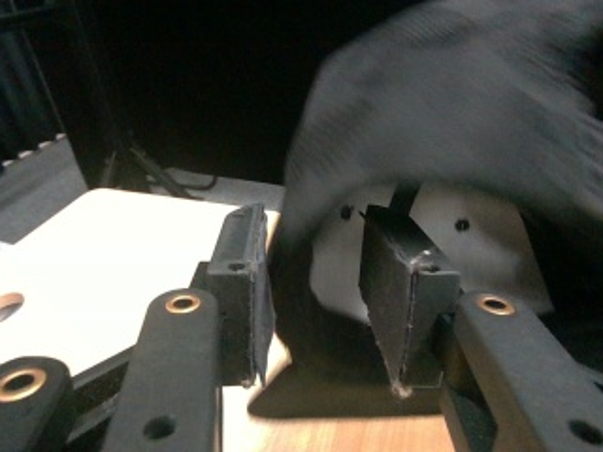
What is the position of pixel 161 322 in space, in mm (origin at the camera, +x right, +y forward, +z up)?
(-23, 65, -16)

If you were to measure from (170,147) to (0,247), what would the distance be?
75.9cm

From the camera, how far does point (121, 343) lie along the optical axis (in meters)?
0.381

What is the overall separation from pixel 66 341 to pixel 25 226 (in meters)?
1.572

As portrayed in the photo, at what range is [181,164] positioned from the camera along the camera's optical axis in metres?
1.693

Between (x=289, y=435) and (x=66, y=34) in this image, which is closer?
(x=289, y=435)

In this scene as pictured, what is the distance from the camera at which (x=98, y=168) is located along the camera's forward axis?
4.953ft

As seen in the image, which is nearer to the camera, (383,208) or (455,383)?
(455,383)

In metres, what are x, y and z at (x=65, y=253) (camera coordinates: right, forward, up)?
(-0.302, 0.503, -0.035)

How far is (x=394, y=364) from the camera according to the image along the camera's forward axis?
84 mm

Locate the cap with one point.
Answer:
(490, 113)

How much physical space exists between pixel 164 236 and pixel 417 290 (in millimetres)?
490

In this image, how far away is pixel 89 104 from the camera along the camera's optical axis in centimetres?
138.0

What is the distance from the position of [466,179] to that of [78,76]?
1.539m

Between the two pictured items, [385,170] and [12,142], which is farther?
[12,142]

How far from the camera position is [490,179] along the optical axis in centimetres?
9.4

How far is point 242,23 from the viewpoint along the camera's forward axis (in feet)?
4.080

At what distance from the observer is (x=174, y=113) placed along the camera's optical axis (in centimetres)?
154.6
